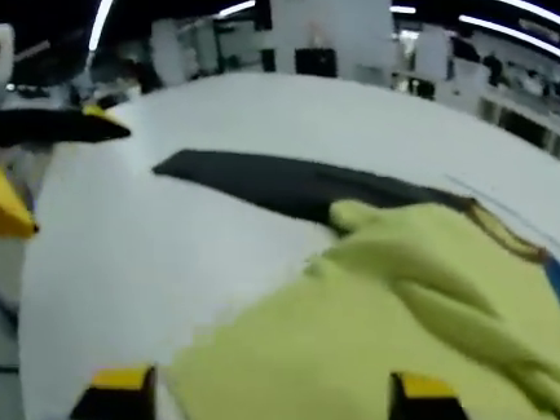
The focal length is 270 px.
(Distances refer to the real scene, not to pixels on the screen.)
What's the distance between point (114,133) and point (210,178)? 18.8 cm
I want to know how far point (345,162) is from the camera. 39.0 cm
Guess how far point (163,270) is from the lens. 22.5 cm
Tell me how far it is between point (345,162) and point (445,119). 50.5 cm
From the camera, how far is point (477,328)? 13.8 cm
